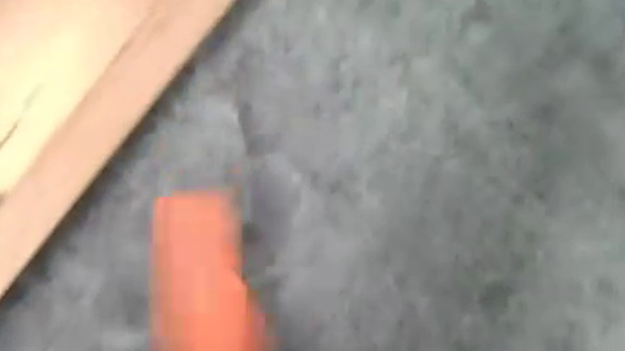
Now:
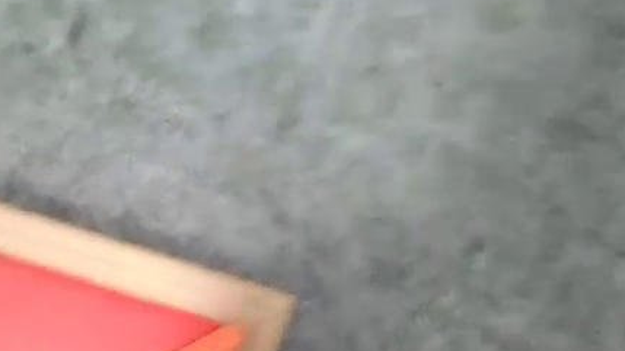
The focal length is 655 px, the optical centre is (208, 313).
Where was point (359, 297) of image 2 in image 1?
[322, 10]
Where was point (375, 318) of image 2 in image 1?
[330, 43]
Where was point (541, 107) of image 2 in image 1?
out of view
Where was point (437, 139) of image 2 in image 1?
out of view
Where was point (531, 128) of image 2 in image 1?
out of view
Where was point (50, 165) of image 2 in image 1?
out of view
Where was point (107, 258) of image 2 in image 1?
out of view
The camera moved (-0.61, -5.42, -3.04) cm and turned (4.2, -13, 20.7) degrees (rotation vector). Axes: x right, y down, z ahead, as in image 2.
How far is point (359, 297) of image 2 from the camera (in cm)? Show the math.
Same point in image 1: (322, 10)
Lens distortion: small
Corrected for the turn = (322, 10) rotated by (-4.2, 13, -20.7) degrees = (363, 6)
Parallax in y = 6 - 297 = -291 px
Pixels from centre = 6 - 313 = -307 px
Depth = (focal length * move down - pixels from centre * move ahead) / parallax = (655 * (-5.42) - (-307) * (-3.04)) / (-291) = (-3550.1 - 933.28) / (-291) = -4483.38 / (-291) = 15.4 cm
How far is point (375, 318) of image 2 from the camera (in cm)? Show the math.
Same point in image 1: (330, 43)
Lens distortion: small
Corrected for the turn = (330, 43) rotated by (-4.2, 13, -20.7) degrees = (383, 32)
Parallax in y = 32 - 318 = -286 px
Pixels from centre = 32 - 313 = -281 px
Depth = (focal length * move down - pixels from centre * move ahead) / parallax = (655 * (-5.42) - (-281) * (-3.04)) / (-286) = (-3550.1 - 854.24) / (-286) = -4404.34 / (-286) = 15.4 cm
